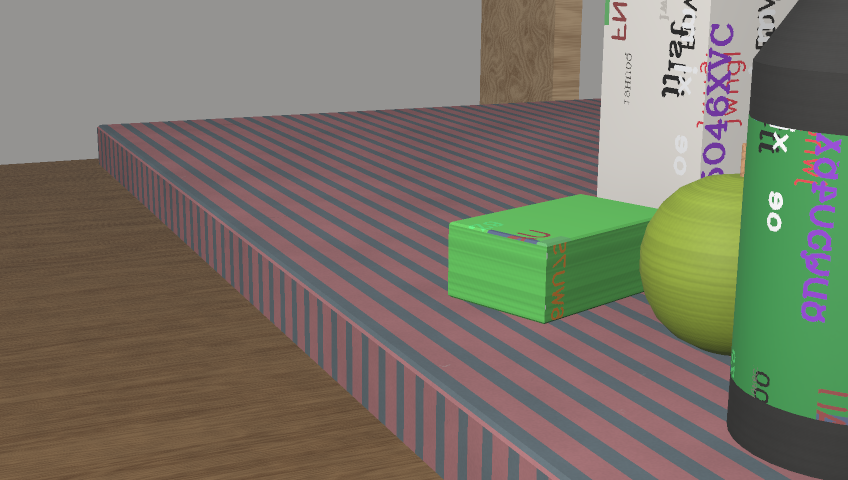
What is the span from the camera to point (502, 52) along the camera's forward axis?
2.95m

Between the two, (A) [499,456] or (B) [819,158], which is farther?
(A) [499,456]

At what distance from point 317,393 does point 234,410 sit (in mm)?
164

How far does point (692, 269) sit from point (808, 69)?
94 millimetres

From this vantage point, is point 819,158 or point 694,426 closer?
point 819,158

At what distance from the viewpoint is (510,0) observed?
2.89 meters

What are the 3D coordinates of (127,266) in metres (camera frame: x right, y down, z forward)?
(-0.754, 0.067, 3.072)

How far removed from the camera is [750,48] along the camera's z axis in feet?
1.50

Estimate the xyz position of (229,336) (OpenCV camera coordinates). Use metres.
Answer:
(-0.408, 0.203, 2.535)

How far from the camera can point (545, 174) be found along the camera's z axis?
2.221 ft

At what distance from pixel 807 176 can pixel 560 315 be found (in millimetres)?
146

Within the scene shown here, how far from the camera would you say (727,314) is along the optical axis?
35.6 cm

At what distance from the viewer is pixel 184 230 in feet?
2.07

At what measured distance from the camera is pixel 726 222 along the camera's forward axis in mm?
355

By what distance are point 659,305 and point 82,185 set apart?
12.829 ft

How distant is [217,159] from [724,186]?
41.0cm

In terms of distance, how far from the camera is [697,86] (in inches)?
17.95

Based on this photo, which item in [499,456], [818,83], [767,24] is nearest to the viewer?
[818,83]

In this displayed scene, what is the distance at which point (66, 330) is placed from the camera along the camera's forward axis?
8.415ft

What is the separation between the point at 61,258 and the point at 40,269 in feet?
0.37

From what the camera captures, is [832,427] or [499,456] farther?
[499,456]

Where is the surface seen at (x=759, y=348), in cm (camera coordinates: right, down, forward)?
(8.4, 2.7, 30.1)

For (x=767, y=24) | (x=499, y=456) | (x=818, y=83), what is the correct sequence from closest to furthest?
(x=818, y=83)
(x=499, y=456)
(x=767, y=24)
